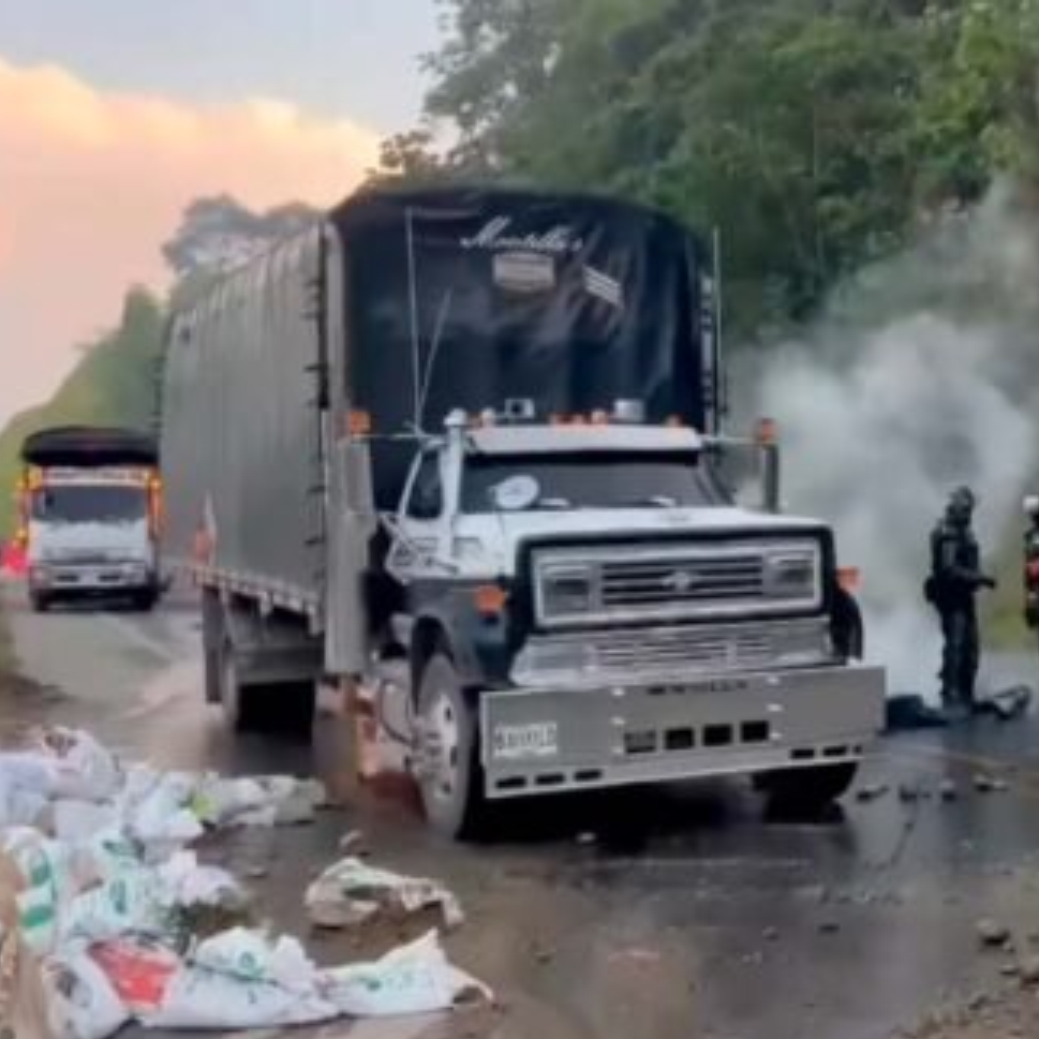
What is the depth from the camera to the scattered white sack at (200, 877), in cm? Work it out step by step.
Edges: (157, 888), (243, 887)
True size parallel to the image plane ≈ 36.9 cm
Size in the image = sqrt((243 - 157)^2 + (888 - 887)^2) = 86 px
Focal length ≈ 2070 px
Distance = focal length * true size / size in the image = 2070 * 36.9 / 86 = 888.2 cm
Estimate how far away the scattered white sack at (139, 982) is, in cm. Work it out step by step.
Edges: (94, 961), (180, 961)
True size parallel to the image plane ≈ 30.5 cm
Size in the image = 180 - 94 = 86 px
Distance = focal length * true size / size in the image = 2070 * 30.5 / 86 = 734.1 cm
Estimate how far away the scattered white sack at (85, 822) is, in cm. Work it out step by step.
Edges: (51, 818), (119, 822)
True size parallel to the image plane ≈ 34.5 cm
Size in the image = sqrt((119 - 51)^2 + (822 - 818)^2) = 68 px
Distance = focal length * true size / size in the image = 2070 * 34.5 / 68 = 1050.2 cm
